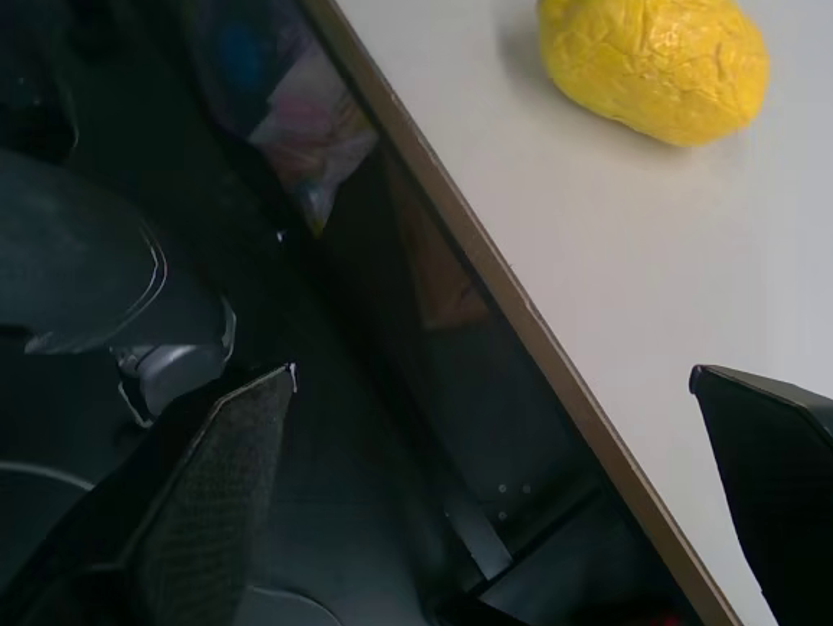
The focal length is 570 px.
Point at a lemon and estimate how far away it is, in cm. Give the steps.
Pixel: (667, 61)
Edges: (545, 65), (768, 65)
Apparent span = 768 - 545 = 223 px
Actual span ≈ 7.4 cm
Depth = focal length * actual span / apparent span = 570 * 7.4 / 223 = 18.9 cm
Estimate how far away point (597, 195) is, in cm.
20.3
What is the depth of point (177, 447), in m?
0.067
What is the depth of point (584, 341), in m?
0.184
